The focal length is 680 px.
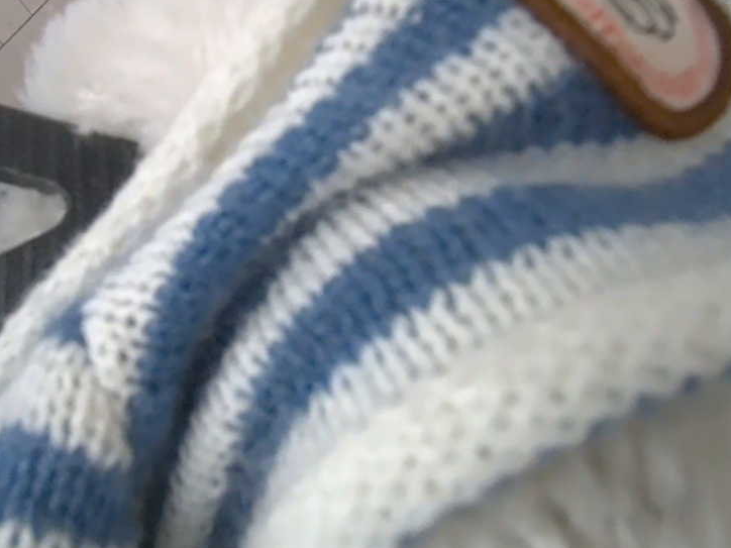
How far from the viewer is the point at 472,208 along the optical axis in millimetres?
58

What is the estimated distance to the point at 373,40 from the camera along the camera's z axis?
0.060 metres

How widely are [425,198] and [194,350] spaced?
0.023m

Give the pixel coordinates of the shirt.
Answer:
[352,267]

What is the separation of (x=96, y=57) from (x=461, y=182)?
6.0cm

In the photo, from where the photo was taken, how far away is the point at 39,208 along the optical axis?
9.3 cm

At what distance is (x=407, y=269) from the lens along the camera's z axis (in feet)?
0.185

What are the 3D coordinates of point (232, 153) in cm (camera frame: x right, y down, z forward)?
(-1.2, -1.0, 6.0)

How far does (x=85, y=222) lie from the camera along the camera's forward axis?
8.7 centimetres

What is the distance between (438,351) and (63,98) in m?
0.070

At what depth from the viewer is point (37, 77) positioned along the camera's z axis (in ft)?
0.321

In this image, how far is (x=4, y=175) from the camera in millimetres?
89

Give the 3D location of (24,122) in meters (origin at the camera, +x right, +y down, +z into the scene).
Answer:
(-0.050, -0.020, 0.091)

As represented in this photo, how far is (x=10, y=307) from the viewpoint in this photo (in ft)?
0.272
